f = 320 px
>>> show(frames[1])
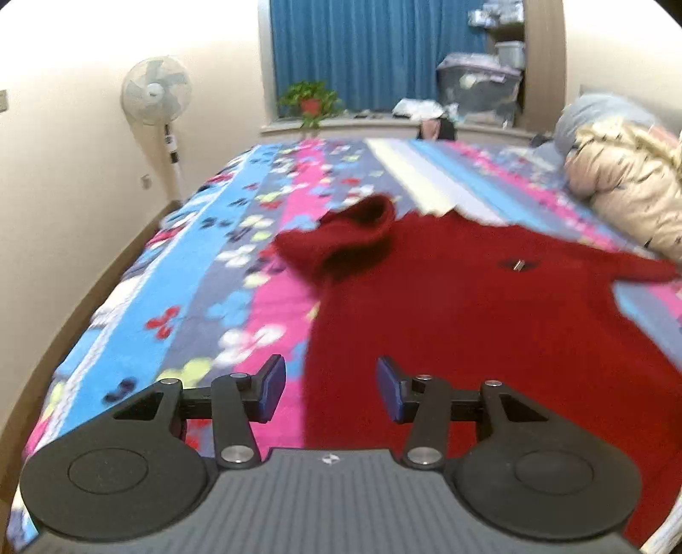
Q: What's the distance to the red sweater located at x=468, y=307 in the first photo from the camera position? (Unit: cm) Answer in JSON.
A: {"value_cm": 37.3}
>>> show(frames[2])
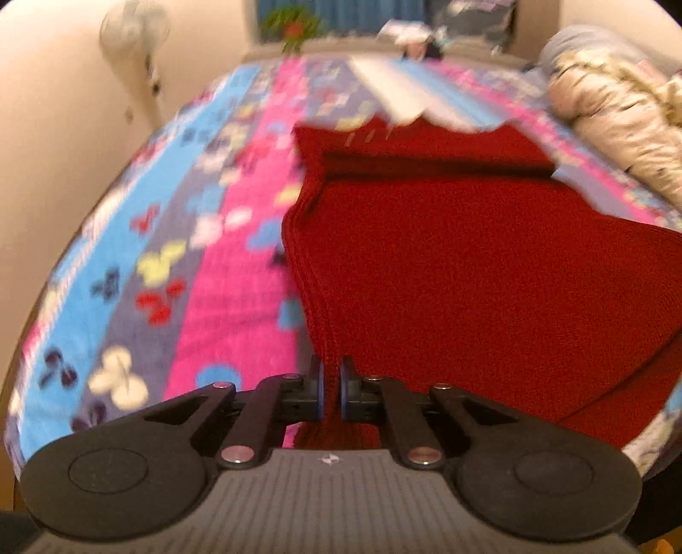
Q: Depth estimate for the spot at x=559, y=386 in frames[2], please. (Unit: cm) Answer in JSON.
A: {"value_cm": 19.9}
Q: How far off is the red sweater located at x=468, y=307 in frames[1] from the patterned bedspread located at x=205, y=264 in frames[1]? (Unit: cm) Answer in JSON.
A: {"value_cm": 41.4}
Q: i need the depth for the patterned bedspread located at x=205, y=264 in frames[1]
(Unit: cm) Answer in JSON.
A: {"value_cm": 50.7}
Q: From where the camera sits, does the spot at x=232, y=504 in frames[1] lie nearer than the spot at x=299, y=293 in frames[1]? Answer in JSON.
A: {"value": true}
